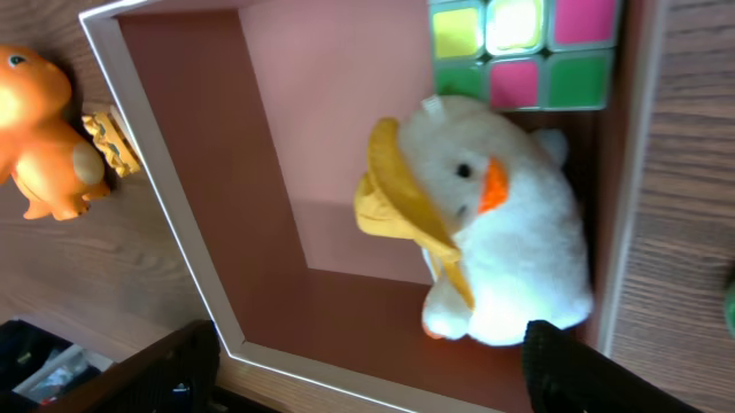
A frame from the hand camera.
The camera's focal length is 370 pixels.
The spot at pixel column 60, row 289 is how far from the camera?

22.0 inches

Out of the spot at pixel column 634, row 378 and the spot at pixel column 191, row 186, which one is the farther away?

The spot at pixel column 191, row 186

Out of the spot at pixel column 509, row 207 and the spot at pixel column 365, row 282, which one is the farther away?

The spot at pixel column 365, row 282

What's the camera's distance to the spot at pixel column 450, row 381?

7.6 inches

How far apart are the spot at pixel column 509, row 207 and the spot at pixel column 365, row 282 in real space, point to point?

6.2 inches

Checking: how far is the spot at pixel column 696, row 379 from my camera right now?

8.2 inches

